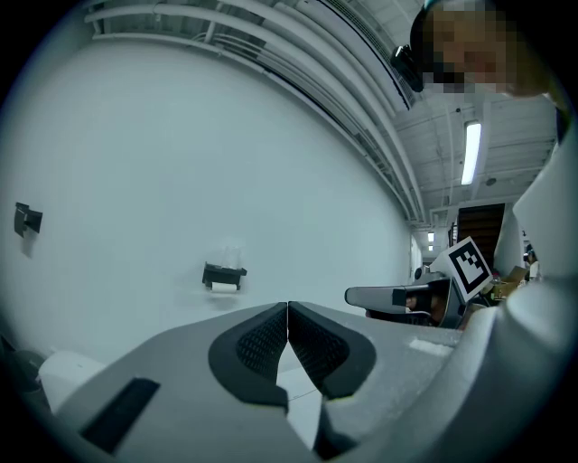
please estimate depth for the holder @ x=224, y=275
58.6 centimeters

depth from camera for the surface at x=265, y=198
77.6 centimeters

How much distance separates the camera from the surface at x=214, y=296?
57.4 centimeters

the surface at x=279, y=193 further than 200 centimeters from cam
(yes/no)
no

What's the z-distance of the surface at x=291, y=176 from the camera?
89.5 centimeters

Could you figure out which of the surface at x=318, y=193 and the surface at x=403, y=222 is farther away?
the surface at x=403, y=222

